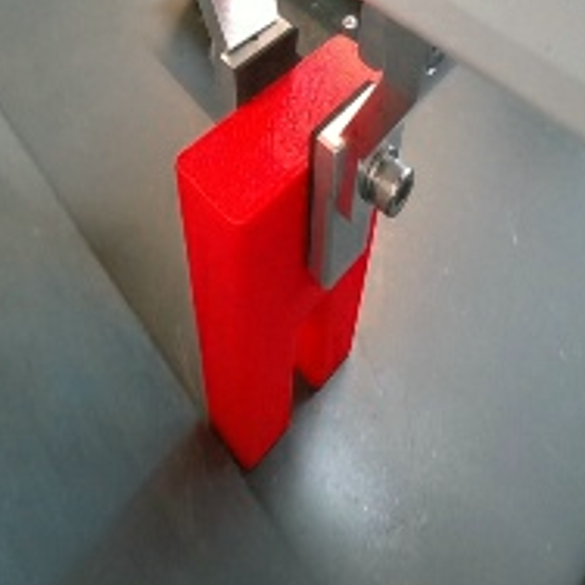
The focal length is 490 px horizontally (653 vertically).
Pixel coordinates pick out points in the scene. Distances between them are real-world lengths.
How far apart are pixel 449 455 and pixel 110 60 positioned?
0.250 meters

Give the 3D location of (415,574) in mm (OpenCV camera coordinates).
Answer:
(45, 78, 177)

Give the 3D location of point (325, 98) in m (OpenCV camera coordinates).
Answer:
(0.009, -0.041, 0.138)

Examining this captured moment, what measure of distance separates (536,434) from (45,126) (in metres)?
0.269

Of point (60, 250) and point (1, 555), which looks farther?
point (60, 250)

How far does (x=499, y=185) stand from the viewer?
27.2cm

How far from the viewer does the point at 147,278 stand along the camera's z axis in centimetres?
22.3

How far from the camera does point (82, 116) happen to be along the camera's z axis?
0.266m

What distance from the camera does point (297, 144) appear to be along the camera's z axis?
128 millimetres

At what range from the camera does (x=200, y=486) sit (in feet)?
0.517

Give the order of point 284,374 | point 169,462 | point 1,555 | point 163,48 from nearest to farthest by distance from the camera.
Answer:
1. point 1,555
2. point 169,462
3. point 284,374
4. point 163,48

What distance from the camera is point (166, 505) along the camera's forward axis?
0.142 meters

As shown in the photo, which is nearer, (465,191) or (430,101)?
(465,191)

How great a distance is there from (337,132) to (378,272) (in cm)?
12.4

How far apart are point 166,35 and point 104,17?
0.140ft

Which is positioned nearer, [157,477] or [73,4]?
[157,477]

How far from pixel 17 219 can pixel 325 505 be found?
0.149 metres

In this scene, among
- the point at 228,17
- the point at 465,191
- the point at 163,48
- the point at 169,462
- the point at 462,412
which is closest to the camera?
the point at 228,17

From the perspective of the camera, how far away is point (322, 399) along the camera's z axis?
20.4cm

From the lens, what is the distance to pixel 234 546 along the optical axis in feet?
0.496

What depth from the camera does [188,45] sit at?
0.303 metres

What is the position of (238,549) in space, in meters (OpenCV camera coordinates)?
(-0.017, 0.061, 0.151)

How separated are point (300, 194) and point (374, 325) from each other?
0.350 feet
